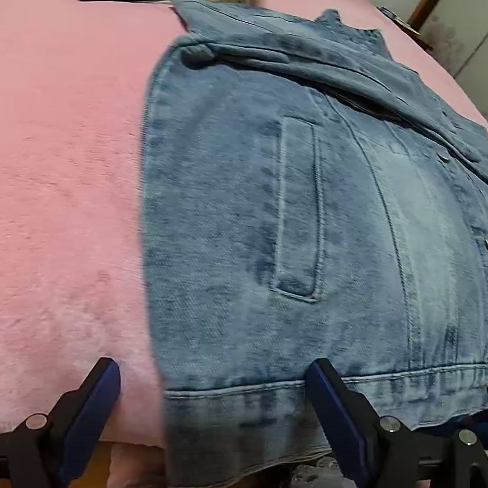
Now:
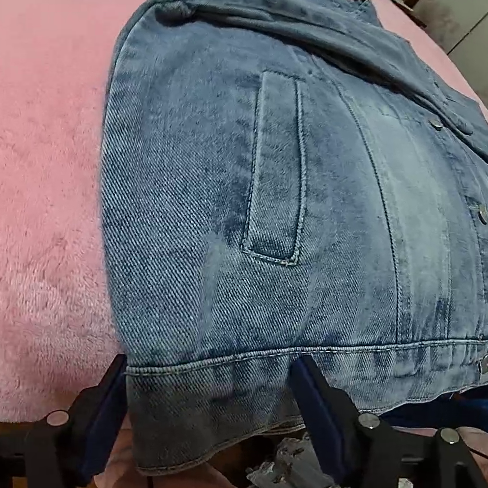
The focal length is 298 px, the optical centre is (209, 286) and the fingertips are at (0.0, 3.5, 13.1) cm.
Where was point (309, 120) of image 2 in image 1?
[326, 165]
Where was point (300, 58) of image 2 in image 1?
[316, 100]
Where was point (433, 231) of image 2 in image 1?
[440, 264]
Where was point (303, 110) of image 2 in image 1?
[320, 156]
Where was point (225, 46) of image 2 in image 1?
[247, 91]
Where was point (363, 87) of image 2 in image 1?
[374, 125]
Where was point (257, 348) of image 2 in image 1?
[284, 378]
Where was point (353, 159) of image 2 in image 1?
[366, 201]
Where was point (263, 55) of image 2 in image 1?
[282, 99]
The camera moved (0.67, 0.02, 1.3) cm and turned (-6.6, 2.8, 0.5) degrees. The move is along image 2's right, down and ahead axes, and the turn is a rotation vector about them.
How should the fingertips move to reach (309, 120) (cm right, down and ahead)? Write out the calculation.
Same point in image 1: (326, 165)
Lens distortion: too large to triangulate
Estimated depth ≈ 13.8 cm
Right of the camera ≈ 5.5 cm
Down from the camera ≈ -9.1 cm
From the fingertips = (right, down, depth) - fingertips = (5.5, -9.1, 13.8) - (0.0, 3.5, 13.1) = (5.5, -12.6, 0.7) cm
Between the fingers? no
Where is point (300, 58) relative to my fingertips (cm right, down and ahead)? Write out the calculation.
Same point in image 1: (316, 100)
Lens distortion: too large to triangulate
Estimated depth ≈ 16.5 cm
Right of the camera ≈ 6.7 cm
Down from the camera ≈ -16.8 cm
From the fingertips = (right, down, depth) - fingertips = (6.7, -16.8, 16.5) - (0.0, 3.5, 13.1) = (6.7, -20.3, 3.4) cm
Between the fingers? no
